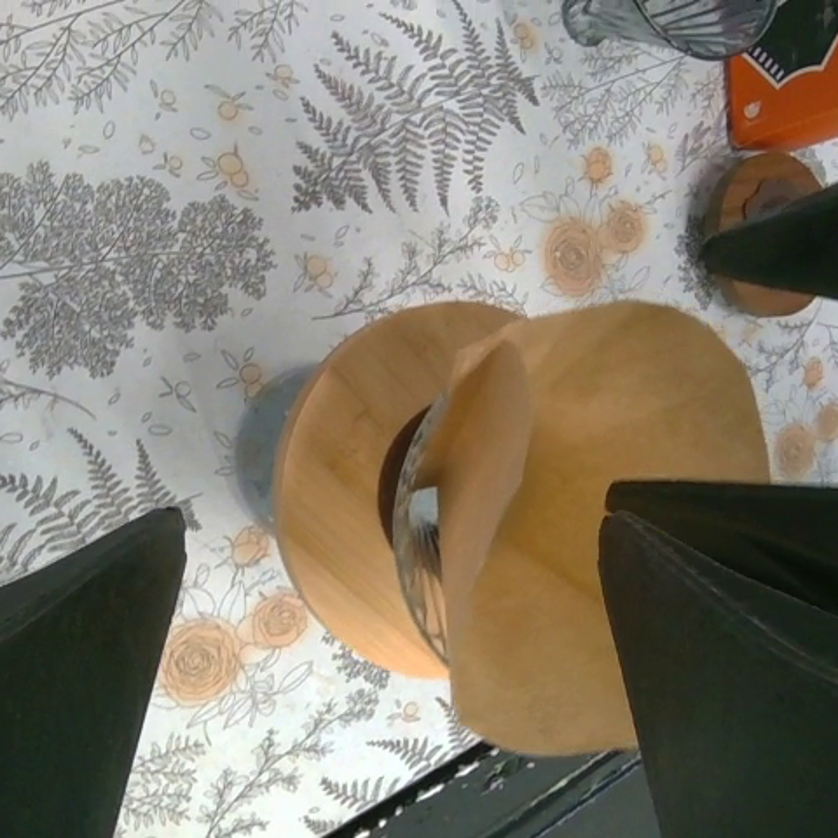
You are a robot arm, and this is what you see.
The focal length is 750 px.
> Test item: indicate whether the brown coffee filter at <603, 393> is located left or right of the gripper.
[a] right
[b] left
[a]
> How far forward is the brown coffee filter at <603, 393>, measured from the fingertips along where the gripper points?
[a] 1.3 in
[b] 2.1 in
[b]
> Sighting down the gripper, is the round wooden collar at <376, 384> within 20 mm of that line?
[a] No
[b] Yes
[a]
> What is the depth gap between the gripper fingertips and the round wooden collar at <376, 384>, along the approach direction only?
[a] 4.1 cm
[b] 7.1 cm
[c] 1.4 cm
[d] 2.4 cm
[b]
